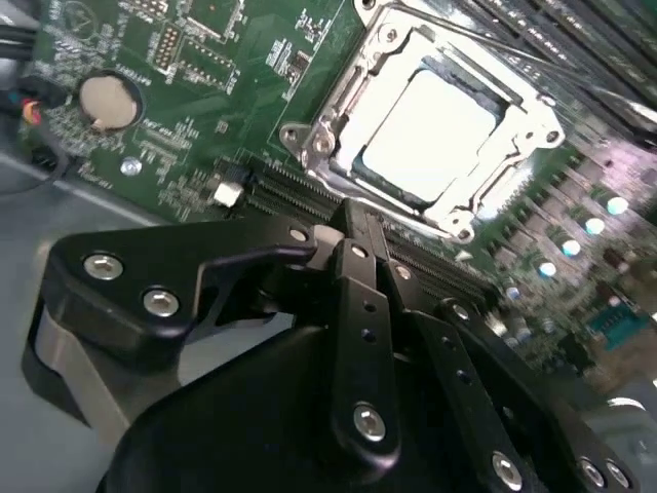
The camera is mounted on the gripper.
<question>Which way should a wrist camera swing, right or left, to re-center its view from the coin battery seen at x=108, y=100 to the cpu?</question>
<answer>right</answer>
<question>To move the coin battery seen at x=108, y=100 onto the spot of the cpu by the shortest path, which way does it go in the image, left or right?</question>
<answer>right</answer>
